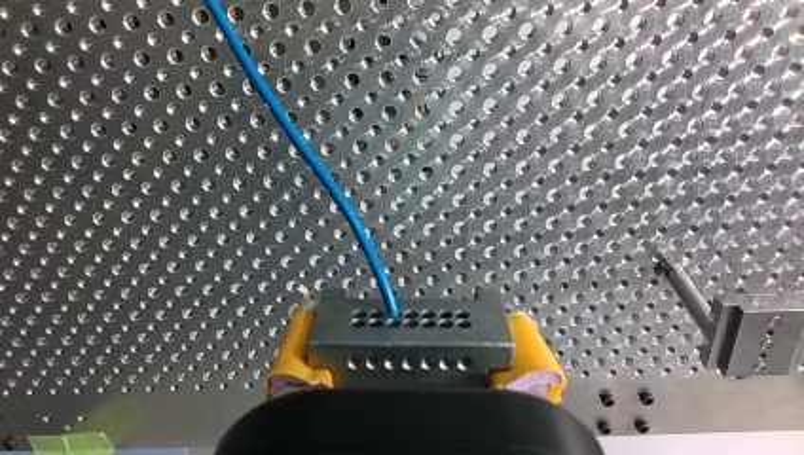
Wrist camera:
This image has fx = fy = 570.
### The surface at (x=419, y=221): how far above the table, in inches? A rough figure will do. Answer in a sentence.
Relative to the table, the height of the surface at (x=419, y=221) is 0 inches.

